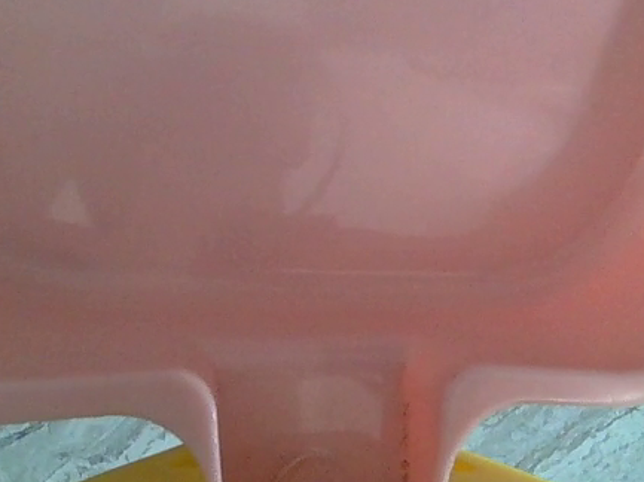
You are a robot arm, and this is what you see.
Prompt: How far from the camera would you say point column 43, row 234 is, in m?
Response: 0.090

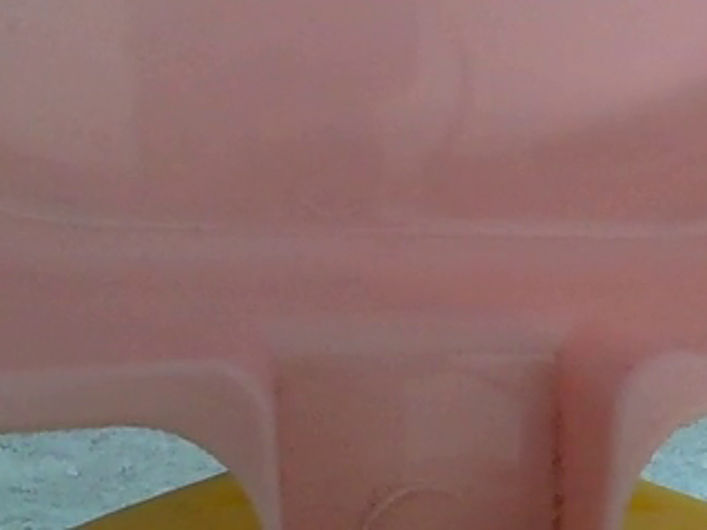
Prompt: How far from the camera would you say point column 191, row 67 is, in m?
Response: 0.088

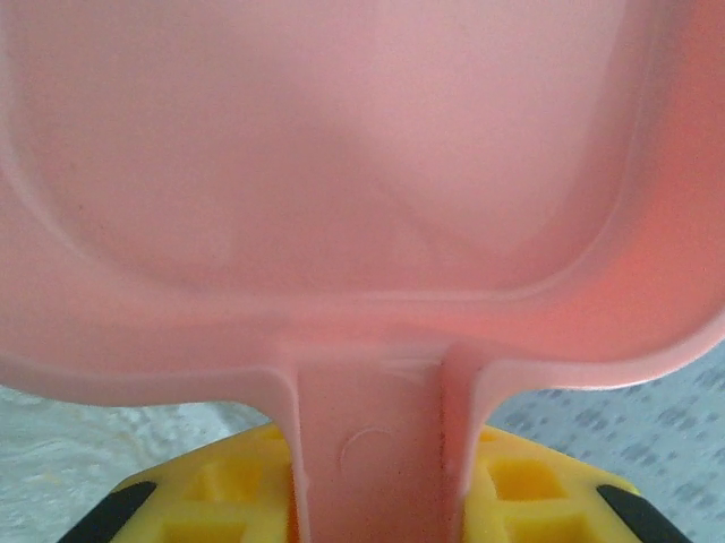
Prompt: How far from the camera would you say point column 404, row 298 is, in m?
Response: 0.093

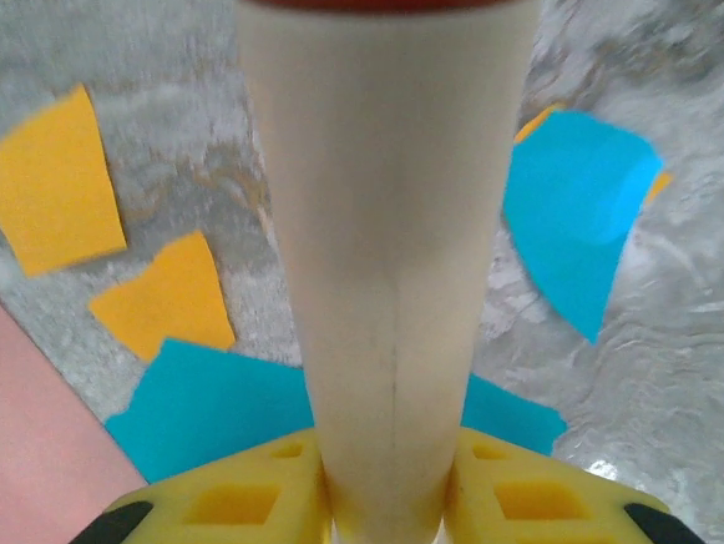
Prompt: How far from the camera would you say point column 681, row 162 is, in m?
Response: 0.189

